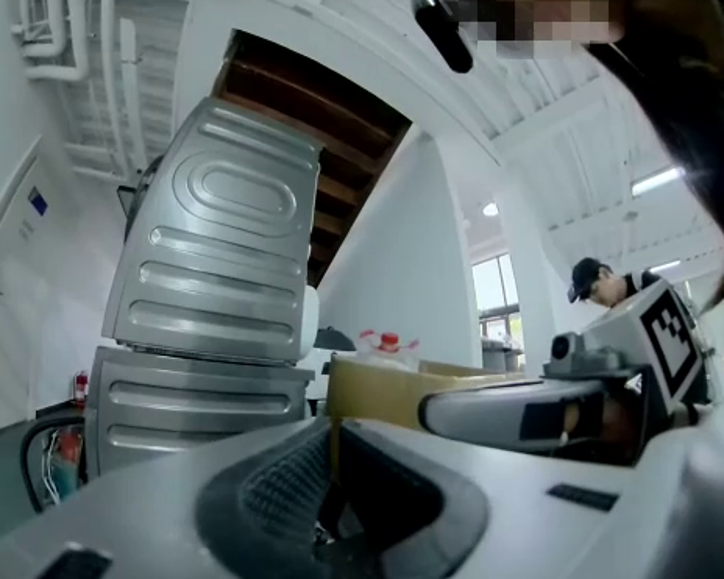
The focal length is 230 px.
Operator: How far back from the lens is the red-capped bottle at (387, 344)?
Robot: 79.7 cm
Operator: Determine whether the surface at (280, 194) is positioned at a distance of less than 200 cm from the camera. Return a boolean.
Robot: true
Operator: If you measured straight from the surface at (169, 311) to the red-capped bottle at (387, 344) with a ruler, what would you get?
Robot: 65.1 cm
